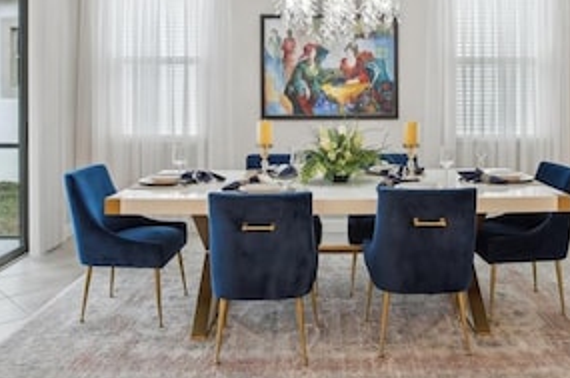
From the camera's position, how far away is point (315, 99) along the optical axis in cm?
551

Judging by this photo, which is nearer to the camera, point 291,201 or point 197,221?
point 291,201

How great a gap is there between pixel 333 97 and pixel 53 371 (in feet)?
10.6

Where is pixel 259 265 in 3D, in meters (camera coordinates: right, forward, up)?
(-0.10, 2.92, -0.32)

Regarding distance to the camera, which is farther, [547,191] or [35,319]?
[35,319]

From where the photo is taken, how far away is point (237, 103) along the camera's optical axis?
5.59 m

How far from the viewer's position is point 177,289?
427 centimetres

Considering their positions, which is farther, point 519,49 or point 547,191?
point 519,49

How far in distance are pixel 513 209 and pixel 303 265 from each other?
3.38 ft

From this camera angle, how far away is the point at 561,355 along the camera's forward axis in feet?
9.93

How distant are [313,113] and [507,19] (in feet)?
6.26

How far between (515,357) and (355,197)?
105 cm

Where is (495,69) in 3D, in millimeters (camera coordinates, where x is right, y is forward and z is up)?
(1863, 5406, 1061)

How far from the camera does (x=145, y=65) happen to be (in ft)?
18.2

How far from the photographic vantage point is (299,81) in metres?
5.51

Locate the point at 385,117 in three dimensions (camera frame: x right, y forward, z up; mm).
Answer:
(888, 5515, 641)

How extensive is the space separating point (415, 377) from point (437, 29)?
11.2ft

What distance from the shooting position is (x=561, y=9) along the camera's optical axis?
5275 mm

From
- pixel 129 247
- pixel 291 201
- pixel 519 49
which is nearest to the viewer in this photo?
pixel 291 201

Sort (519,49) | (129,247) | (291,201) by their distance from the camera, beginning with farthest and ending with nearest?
(519,49)
(129,247)
(291,201)

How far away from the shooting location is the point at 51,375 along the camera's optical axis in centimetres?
306

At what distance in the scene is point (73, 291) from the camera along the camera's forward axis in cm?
424

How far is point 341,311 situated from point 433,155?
2.21 meters
